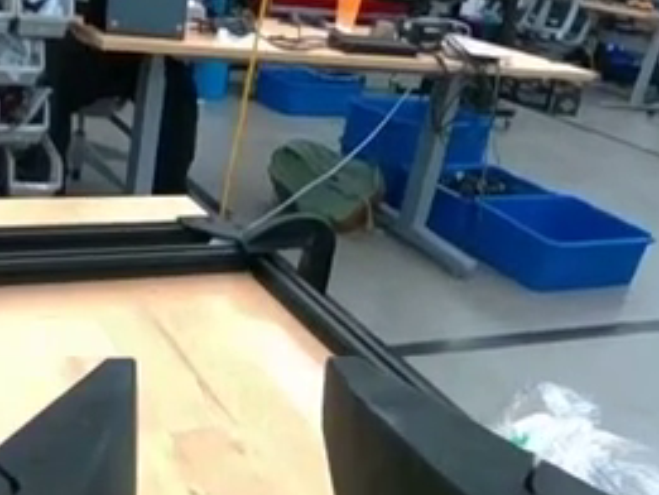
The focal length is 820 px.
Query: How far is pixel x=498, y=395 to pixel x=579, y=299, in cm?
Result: 89.7 cm.
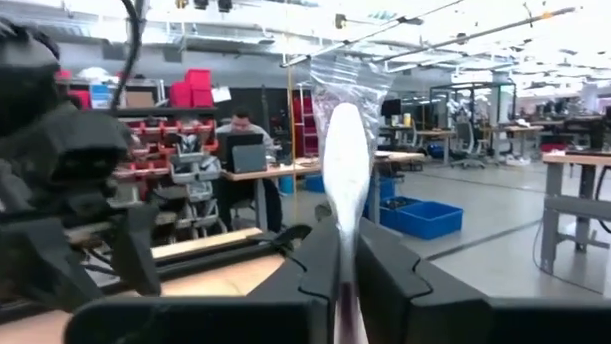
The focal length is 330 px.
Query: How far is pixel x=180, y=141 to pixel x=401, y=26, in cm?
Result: 420.0 cm.
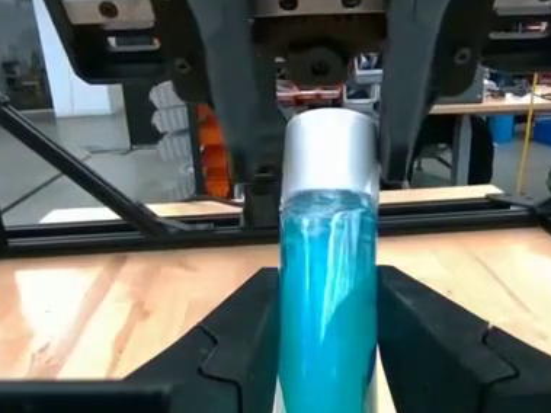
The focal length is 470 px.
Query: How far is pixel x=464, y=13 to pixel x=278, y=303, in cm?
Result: 10.1 cm.
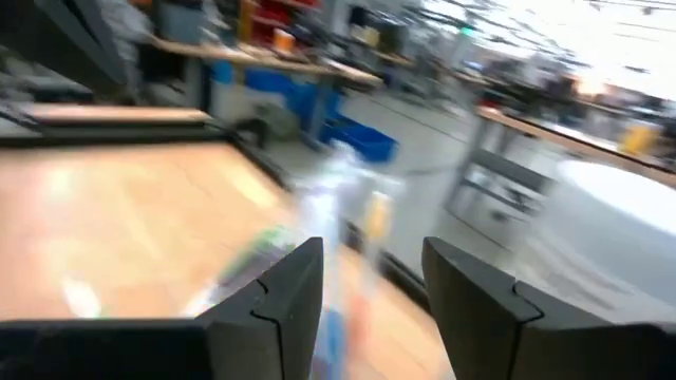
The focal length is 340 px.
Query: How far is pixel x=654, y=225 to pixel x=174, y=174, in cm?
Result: 51.2 cm.
